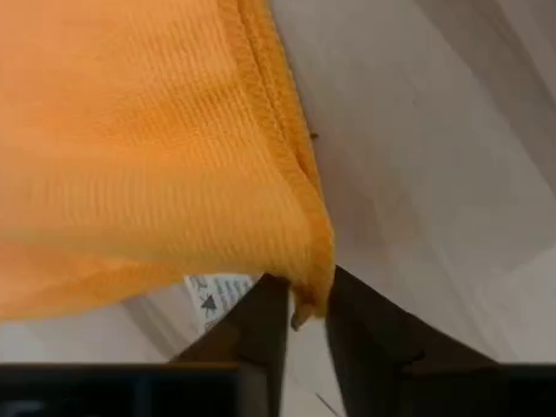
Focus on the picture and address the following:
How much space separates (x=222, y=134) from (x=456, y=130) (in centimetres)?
6.7

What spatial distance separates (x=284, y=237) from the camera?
110mm

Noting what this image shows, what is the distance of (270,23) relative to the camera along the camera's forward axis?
0.355 feet

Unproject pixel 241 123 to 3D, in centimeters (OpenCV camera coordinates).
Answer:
(-1.0, -2.4, 11.4)

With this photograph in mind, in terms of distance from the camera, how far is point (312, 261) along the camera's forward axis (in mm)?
107

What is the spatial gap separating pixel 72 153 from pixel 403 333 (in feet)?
0.353

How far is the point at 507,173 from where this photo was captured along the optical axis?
11.3cm

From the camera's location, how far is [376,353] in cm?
6.8

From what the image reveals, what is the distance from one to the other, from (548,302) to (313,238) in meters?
0.077

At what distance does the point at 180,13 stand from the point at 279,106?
3.7 centimetres

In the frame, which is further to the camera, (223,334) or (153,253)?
(153,253)

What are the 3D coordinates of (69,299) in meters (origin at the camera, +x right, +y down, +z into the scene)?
(-0.071, 0.031, 0.133)

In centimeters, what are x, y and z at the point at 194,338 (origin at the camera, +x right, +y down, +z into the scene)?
(-2.9, 4.6, 13.7)

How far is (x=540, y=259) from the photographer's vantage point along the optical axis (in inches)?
4.63

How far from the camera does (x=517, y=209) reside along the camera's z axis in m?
0.115

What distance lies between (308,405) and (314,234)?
0.069 m

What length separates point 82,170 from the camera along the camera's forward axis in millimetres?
120

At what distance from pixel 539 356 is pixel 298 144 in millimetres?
102

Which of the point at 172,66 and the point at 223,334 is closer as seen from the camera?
the point at 223,334

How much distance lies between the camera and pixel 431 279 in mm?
123

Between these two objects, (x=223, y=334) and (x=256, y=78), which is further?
(x=256, y=78)
